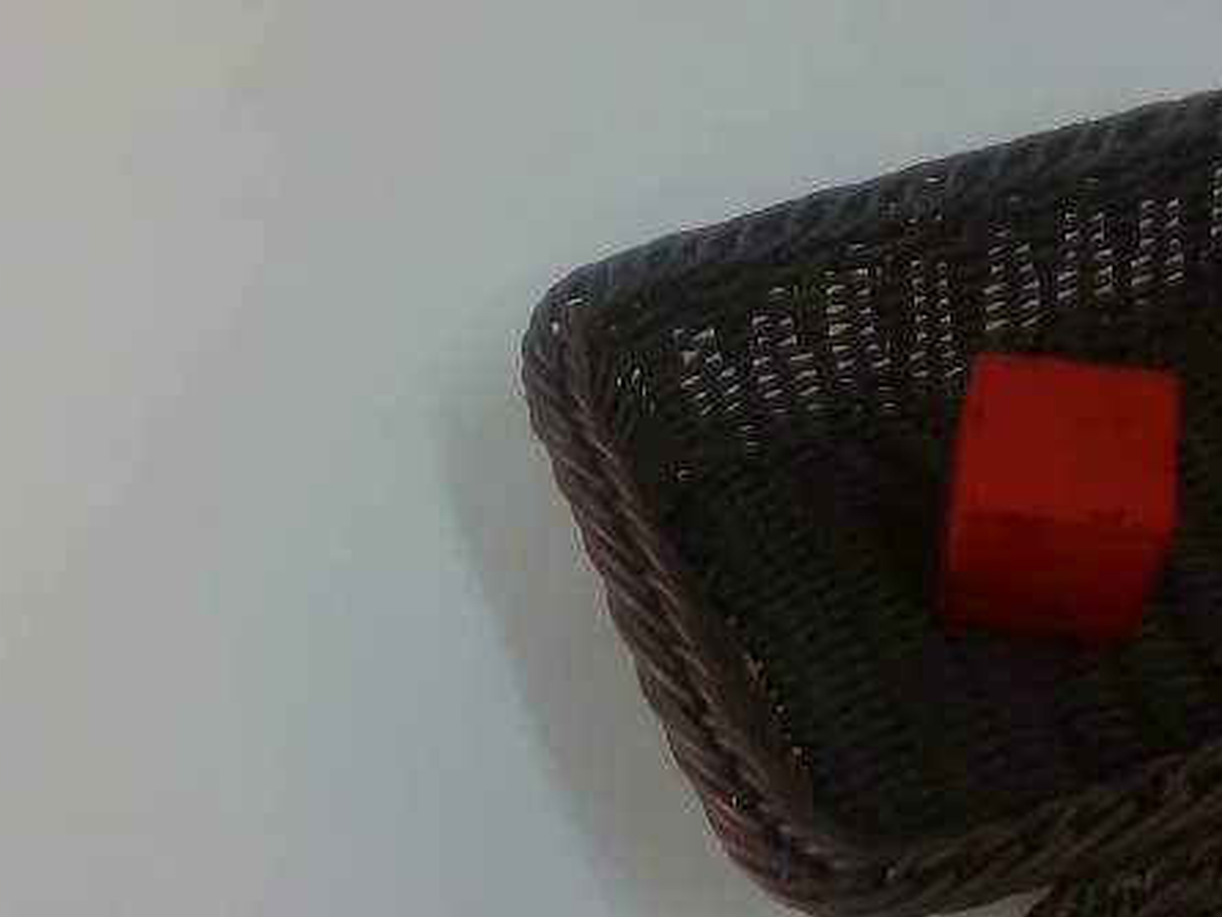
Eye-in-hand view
1. Check this for me: is the red cube located at (x=1061, y=495) wider than 3 centimeters?
Yes.
2. Must the red cube located at (x=1061, y=495) go left or right to be in the horizontal centre of the picture?
Left.
